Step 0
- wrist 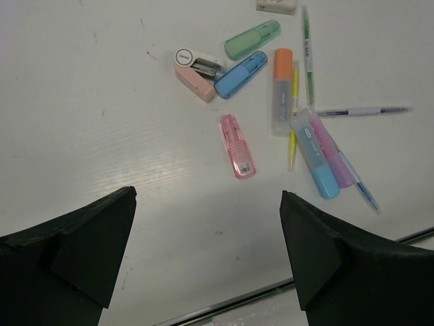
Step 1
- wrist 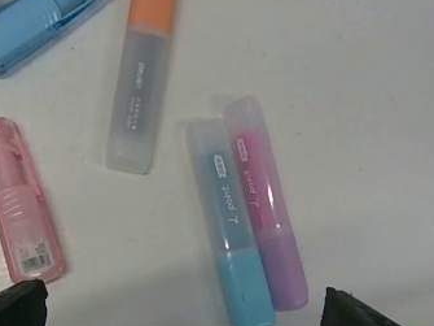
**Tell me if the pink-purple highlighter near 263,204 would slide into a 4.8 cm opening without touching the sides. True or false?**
True

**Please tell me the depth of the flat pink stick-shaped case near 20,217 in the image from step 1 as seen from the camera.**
Approx. 25 cm

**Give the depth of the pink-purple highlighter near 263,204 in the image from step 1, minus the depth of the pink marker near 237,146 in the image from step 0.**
-6 cm

